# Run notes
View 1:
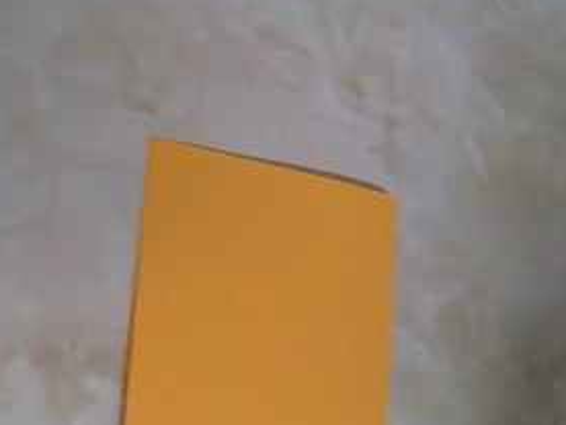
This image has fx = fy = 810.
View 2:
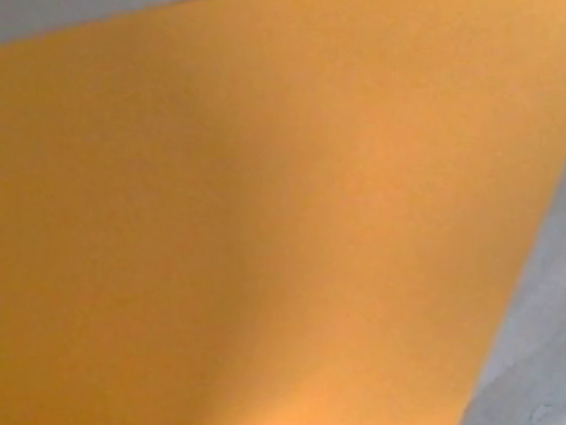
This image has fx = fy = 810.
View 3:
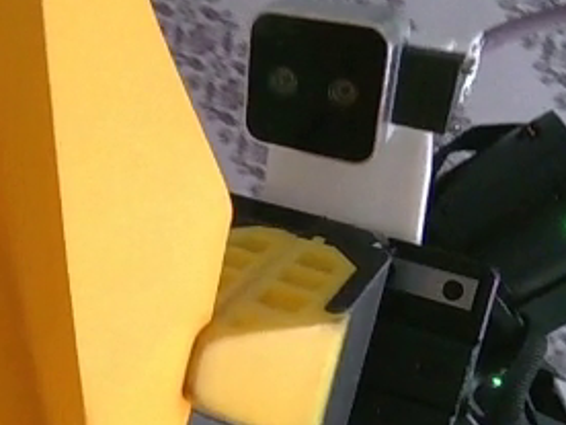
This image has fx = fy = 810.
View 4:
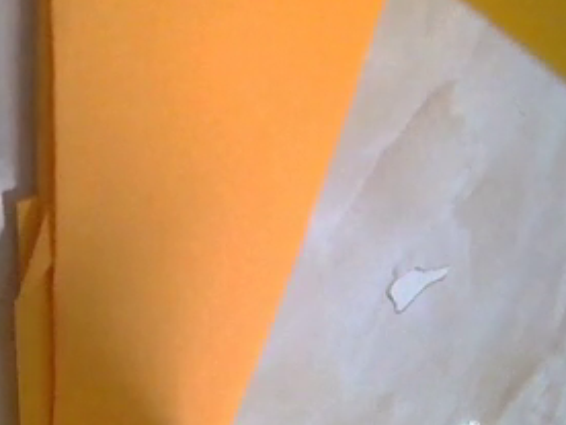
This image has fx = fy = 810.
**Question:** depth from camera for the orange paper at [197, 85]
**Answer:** ~7 centimeters

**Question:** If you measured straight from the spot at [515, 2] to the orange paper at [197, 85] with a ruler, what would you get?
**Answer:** ~3 centimeters

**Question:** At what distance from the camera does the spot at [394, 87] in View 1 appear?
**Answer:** ~30 centimeters

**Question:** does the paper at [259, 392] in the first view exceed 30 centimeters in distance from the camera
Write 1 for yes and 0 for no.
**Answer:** 0

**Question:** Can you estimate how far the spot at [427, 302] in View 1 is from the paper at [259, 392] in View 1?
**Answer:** ~8 centimeters

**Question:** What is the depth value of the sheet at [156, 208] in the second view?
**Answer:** ~7 centimeters

